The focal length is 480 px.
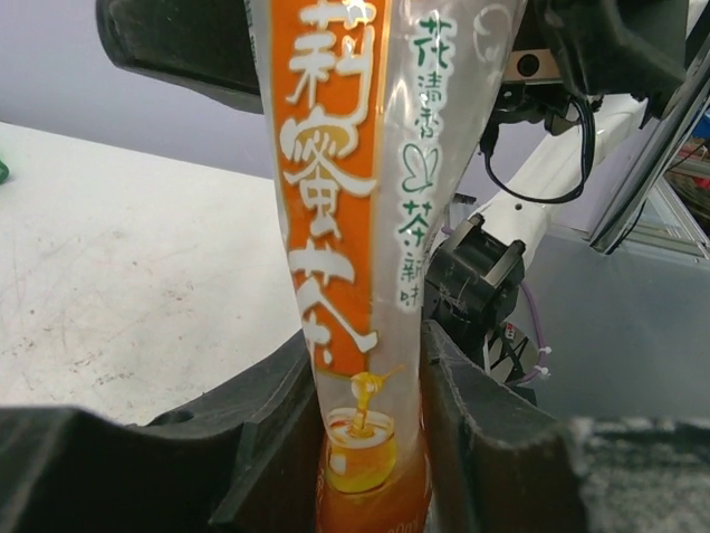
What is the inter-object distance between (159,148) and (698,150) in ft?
4.106

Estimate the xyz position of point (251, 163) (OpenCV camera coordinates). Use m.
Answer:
(-0.160, -0.160, 0.773)

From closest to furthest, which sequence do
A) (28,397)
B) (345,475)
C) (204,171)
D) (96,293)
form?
(345,475) < (28,397) < (96,293) < (204,171)

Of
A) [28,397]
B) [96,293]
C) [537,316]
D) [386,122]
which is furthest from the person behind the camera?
[537,316]

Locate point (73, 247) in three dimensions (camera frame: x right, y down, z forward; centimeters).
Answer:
(-31.1, -2.1, 55.9)

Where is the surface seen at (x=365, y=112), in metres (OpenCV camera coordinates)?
(0.002, -0.023, 0.071)

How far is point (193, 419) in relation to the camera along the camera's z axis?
72mm

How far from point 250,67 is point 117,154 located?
2.184 feet

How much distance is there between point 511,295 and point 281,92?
391 millimetres

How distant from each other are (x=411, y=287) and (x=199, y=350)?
436mm

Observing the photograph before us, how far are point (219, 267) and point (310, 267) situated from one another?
51.2 cm

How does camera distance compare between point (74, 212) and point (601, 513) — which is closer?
point (601, 513)

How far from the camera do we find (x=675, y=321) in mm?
645

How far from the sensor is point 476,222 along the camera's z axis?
0.441 metres

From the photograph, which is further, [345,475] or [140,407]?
[140,407]

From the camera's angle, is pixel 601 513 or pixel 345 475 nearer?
pixel 601 513

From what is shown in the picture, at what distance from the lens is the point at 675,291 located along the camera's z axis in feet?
2.289

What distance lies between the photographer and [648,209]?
34.84 inches

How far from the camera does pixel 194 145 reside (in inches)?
30.14

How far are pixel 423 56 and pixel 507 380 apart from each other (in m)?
0.485

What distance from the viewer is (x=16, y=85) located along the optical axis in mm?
741

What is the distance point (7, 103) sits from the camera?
0.762 meters

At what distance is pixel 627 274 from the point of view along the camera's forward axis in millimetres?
708
